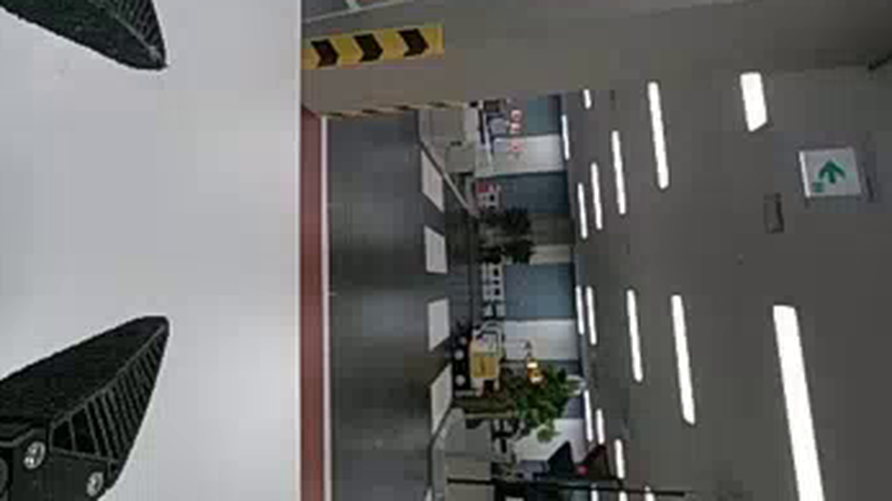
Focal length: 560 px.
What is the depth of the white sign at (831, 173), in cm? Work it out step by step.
Physical size ≈ 22.0 cm
Endpoints: (829, 149), (833, 195)
Apparent size = √((833 − 829)² + (195 − 149)²) = 46 px
Distance from the camera = focal length × physical size ÷ apparent size = 560 × 22.0 ÷ 46 = 267.8 cm
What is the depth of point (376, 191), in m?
4.500
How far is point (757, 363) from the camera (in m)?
3.976
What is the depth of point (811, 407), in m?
3.257
